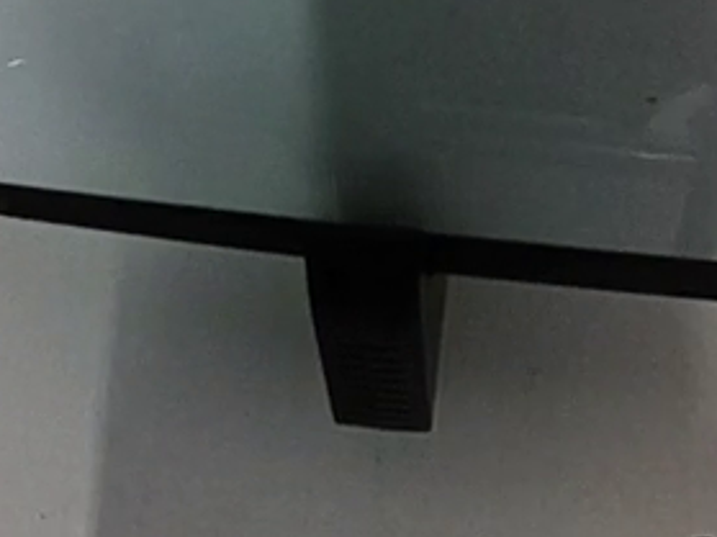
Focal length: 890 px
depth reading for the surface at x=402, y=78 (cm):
8.4
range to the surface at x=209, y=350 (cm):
13.9
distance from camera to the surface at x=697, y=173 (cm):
8.7
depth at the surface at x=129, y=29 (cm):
8.6
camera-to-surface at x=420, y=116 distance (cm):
8.7
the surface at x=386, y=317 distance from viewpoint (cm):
11.0
